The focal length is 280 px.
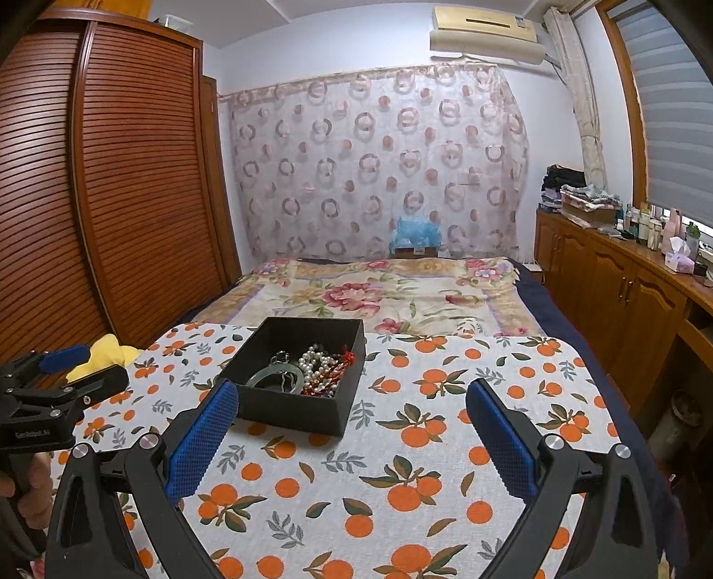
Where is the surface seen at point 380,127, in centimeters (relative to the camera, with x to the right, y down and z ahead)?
(18.0, -119.4, 183.1)

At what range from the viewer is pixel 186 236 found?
1099 mm

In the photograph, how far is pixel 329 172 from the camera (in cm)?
201.7

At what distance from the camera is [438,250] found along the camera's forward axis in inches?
80.61

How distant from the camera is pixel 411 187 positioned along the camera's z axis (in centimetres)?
198.3

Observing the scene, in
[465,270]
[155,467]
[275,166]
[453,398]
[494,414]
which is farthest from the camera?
[275,166]

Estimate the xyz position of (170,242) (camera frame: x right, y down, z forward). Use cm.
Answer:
(-78.4, -20.9, 99.9)

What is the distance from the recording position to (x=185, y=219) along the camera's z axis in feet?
3.571

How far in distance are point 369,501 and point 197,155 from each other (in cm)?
147.2

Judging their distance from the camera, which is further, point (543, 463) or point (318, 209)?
point (318, 209)

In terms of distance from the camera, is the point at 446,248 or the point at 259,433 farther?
the point at 446,248

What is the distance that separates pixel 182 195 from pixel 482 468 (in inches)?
54.12

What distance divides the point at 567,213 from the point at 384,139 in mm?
1378

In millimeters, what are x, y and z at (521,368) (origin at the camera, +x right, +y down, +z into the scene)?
(201, 93, 291)

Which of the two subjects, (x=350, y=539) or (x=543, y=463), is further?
(x=350, y=539)

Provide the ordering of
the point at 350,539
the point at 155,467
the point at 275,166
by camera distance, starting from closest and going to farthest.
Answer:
the point at 155,467
the point at 350,539
the point at 275,166

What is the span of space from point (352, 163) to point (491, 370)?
1977 mm

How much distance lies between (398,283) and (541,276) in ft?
4.465

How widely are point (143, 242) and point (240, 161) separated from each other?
1.513 meters

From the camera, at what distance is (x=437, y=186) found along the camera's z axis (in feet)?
6.369

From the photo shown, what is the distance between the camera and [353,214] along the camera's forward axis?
6.973ft

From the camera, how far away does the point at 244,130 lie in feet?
6.387

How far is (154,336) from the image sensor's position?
892 mm
